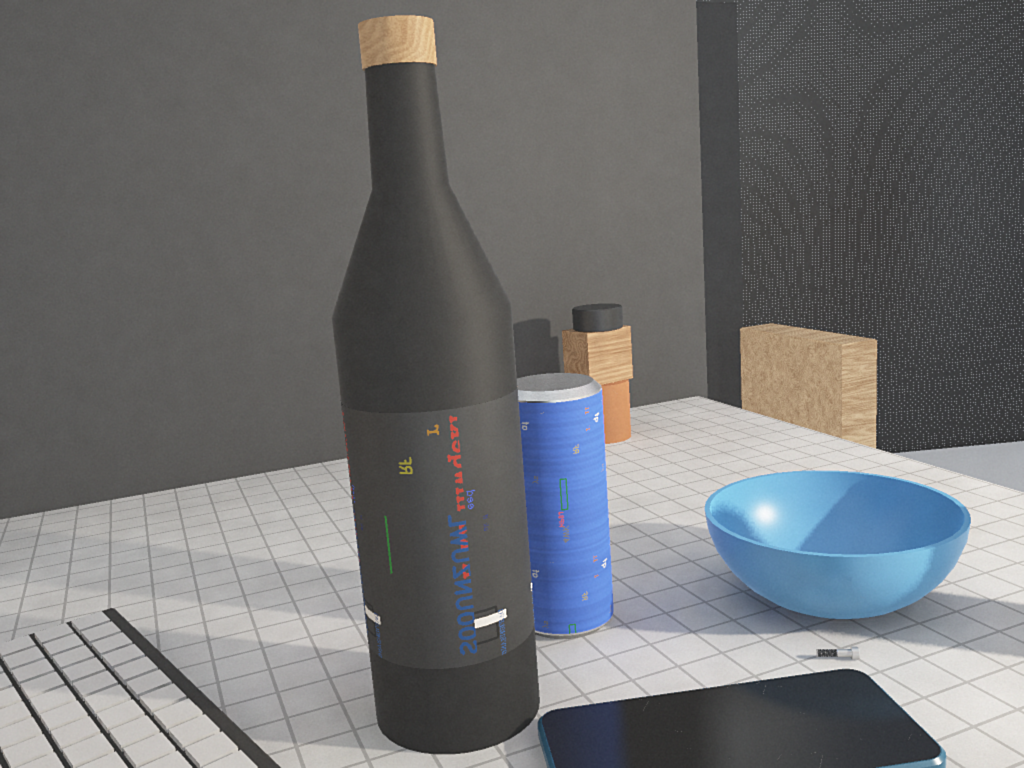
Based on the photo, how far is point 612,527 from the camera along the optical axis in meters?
0.637

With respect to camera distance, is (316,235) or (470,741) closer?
(470,741)

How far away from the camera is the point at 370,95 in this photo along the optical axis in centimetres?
36.4

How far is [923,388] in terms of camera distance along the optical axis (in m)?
3.281

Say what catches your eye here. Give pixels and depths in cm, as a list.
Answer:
- can (566, 503): 46.4 cm
- bowl (837, 528): 55.5 cm

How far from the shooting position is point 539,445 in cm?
45.9

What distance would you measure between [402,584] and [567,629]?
132mm

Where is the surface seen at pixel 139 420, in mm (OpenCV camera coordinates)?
(-318, 31, 783)

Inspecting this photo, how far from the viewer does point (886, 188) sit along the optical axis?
10.261 feet

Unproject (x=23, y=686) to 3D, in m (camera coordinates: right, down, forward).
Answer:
(-0.234, 0.145, 0.440)

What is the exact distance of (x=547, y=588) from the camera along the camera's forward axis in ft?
1.557

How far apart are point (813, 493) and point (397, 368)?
0.318 metres

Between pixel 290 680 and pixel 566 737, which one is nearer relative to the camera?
pixel 566 737

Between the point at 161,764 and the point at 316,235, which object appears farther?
the point at 316,235

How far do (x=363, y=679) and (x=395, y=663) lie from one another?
0.256ft

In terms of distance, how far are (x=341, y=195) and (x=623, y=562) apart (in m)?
0.433

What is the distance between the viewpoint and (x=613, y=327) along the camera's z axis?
0.826 metres

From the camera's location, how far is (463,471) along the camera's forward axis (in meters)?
0.368
